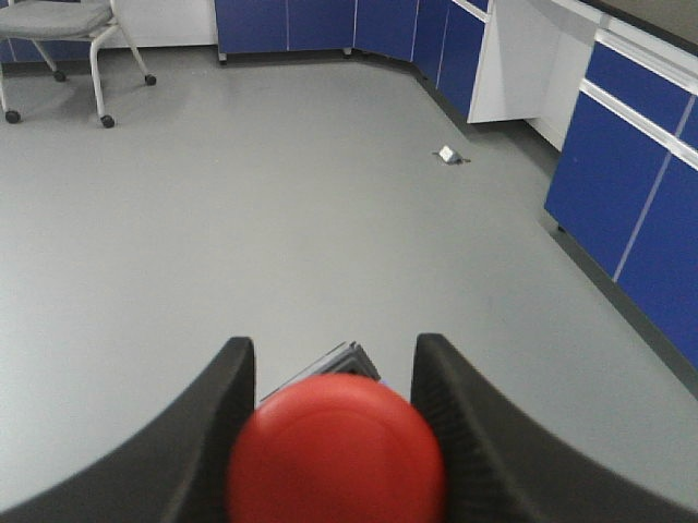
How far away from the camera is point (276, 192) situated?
6.735 feet

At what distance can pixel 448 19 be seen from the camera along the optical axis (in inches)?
98.20

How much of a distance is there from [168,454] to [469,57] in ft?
8.137

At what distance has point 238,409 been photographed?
3.98 inches

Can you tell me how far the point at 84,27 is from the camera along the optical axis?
7.492 feet

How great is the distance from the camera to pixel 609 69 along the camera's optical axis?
147.8 cm

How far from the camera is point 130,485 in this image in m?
0.067

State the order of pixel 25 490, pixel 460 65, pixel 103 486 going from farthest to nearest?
1. pixel 460 65
2. pixel 25 490
3. pixel 103 486

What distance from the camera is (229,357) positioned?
0.108m

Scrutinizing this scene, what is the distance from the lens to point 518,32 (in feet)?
7.245

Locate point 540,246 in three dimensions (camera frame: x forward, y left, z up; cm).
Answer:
(182.0, -68.8, -3.1)

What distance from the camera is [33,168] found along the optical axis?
2153mm

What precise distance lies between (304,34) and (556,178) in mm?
1883

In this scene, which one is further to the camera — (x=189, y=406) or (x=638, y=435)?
(x=638, y=435)

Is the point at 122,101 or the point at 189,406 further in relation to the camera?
the point at 122,101

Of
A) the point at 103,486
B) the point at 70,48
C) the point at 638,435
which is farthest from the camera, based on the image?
the point at 70,48

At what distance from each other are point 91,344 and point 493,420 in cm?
152.4

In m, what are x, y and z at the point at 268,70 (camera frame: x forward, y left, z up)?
(3.090, 0.387, 0.961)

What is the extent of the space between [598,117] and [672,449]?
0.885 metres

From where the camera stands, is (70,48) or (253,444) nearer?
(253,444)

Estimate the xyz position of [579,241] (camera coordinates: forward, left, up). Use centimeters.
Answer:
(170.2, -76.5, -1.2)

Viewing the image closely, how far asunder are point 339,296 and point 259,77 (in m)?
1.807

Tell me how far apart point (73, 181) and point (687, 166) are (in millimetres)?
2003
